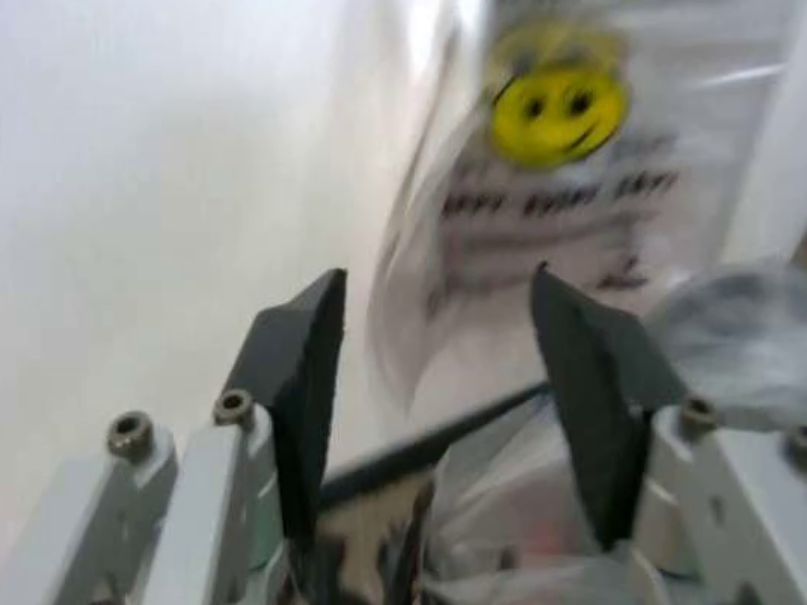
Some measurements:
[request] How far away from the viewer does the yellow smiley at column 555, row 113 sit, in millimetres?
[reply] It's 367 millimetres away.
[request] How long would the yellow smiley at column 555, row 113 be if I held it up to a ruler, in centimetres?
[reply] Around 10 centimetres long.
